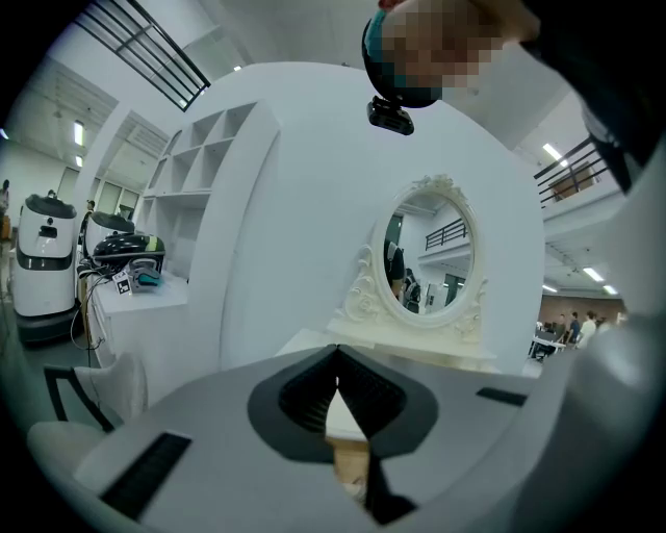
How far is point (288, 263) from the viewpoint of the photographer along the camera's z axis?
2.450 ft

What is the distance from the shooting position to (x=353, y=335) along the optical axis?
0.51 m

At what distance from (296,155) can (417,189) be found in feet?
2.29

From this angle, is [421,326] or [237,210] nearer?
[421,326]

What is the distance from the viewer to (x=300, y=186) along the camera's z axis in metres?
0.77

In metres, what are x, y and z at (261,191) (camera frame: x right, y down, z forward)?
(-0.415, -0.439, 0.813)

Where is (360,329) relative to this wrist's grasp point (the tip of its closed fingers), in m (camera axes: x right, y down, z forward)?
(0.096, 0.187, 0.460)

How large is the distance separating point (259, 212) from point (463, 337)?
120.4cm

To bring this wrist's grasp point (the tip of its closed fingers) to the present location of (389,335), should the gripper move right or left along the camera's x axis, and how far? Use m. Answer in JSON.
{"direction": "right", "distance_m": 0.206}

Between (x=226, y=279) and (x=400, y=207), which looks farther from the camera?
(x=226, y=279)

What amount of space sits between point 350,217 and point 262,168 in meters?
0.65

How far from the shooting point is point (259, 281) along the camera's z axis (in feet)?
2.52

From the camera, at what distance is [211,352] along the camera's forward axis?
720 mm

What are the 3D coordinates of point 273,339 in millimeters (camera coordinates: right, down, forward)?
(-309, 377, 734)

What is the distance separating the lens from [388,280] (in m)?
0.65

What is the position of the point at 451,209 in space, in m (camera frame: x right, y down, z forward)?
(0.578, -0.280, 0.642)

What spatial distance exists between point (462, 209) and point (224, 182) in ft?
3.77

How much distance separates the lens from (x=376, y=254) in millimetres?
631

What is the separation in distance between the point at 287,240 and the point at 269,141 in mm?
691

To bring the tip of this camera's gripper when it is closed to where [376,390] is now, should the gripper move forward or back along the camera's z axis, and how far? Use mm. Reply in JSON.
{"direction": "back", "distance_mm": 46}

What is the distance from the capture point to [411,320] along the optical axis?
59.4cm

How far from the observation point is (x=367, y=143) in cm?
73.2

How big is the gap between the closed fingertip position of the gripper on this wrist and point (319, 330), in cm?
64.0

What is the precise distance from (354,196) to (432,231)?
41.0cm

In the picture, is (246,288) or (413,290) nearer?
(413,290)
